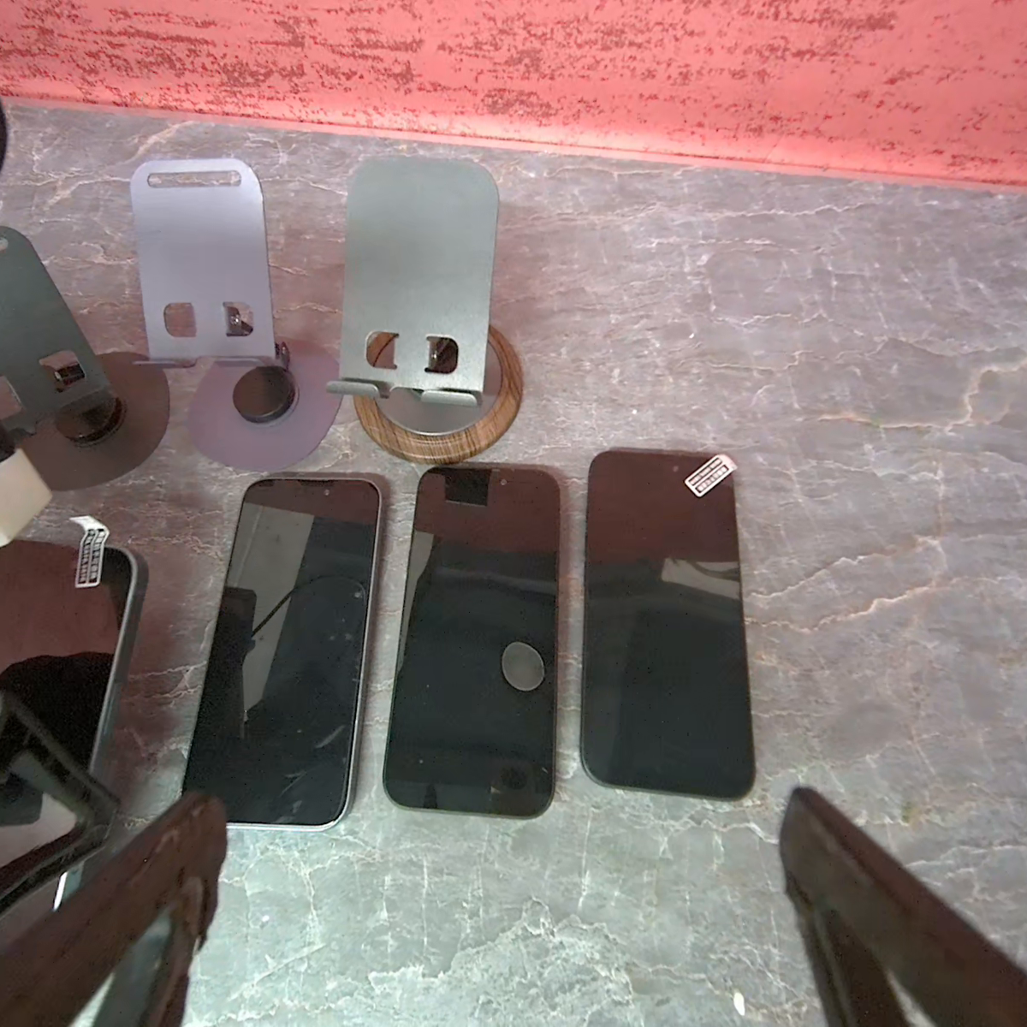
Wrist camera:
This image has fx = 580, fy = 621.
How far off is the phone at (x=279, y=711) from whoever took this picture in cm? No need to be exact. roughly 25 cm
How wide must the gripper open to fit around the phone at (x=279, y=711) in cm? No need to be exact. roughly 7 cm
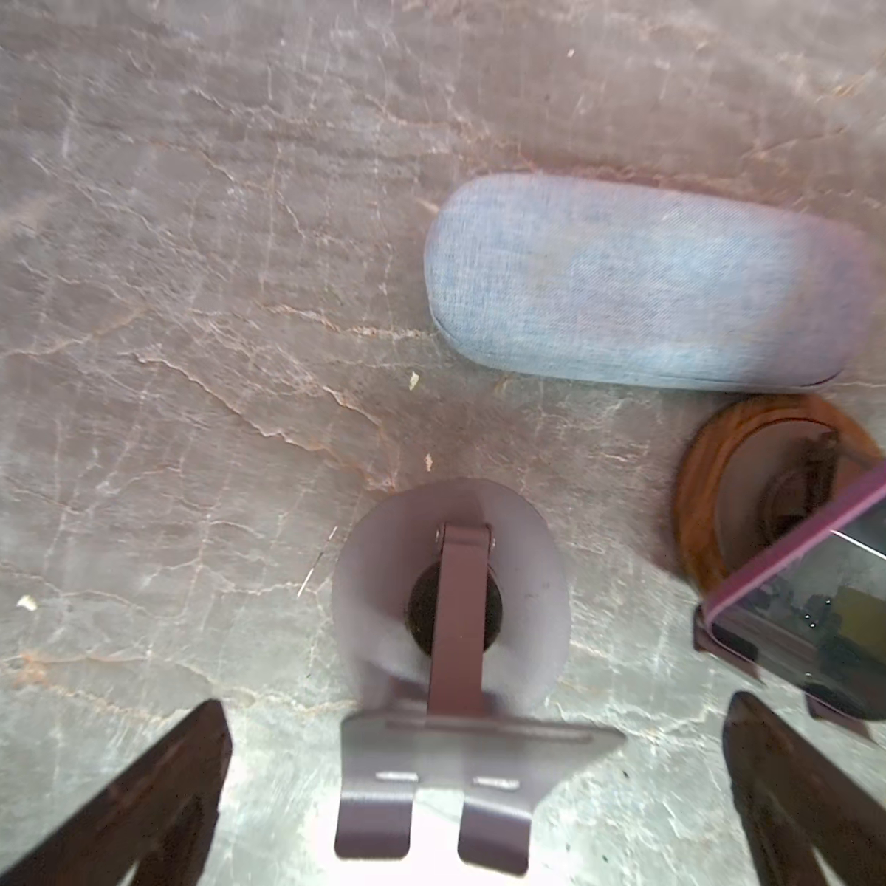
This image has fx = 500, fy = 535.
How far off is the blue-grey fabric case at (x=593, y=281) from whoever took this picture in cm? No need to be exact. roughly 17 cm
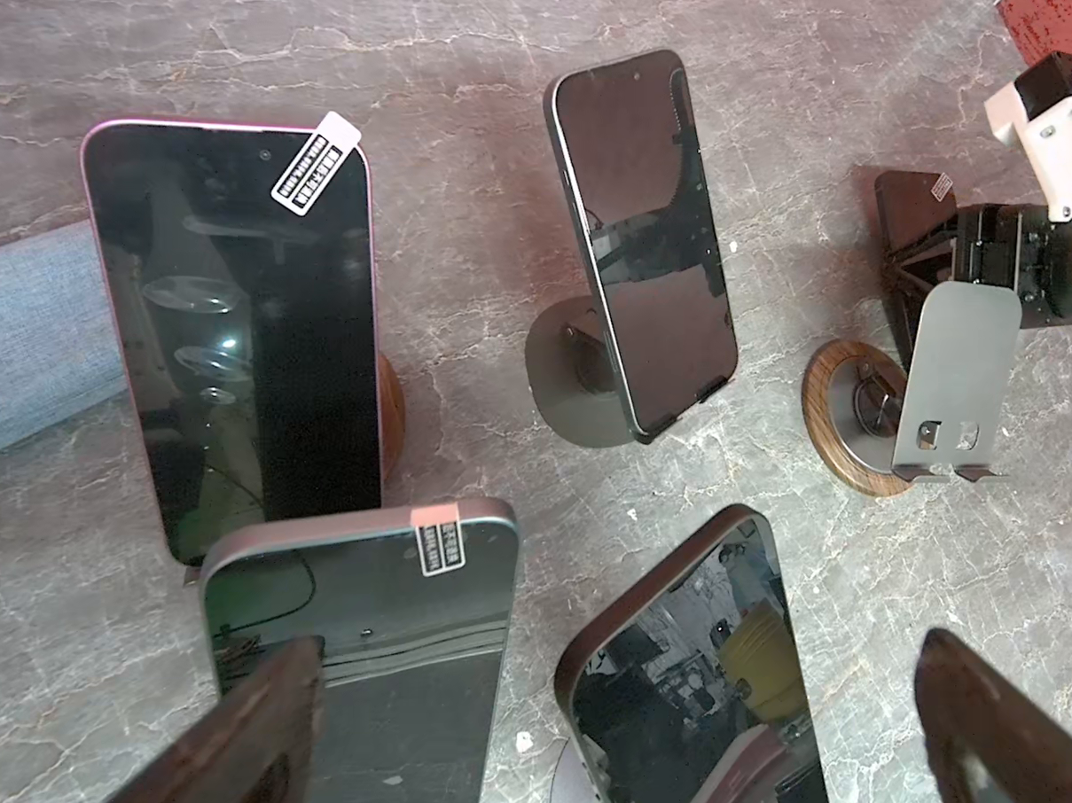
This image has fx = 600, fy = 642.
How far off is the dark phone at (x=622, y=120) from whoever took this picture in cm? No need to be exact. roughly 24 cm
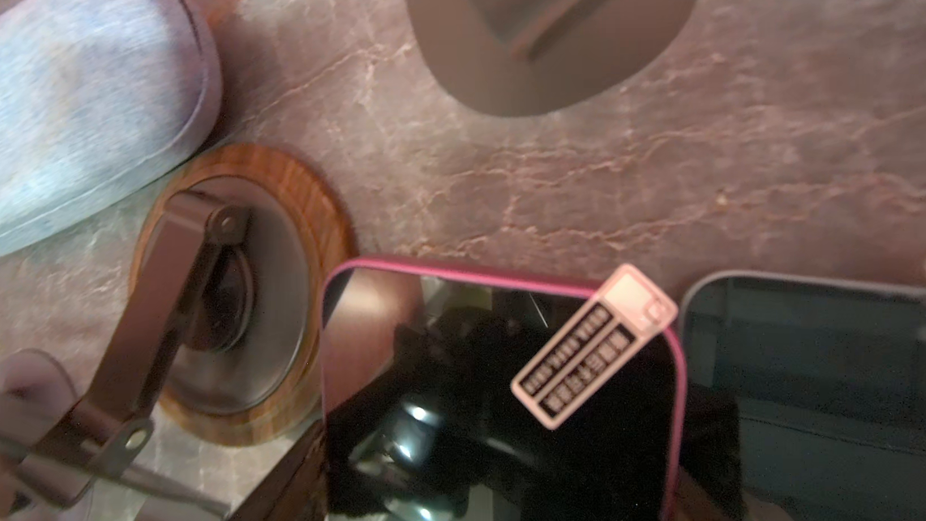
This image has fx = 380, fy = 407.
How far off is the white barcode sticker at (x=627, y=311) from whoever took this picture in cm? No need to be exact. roughly 6 cm
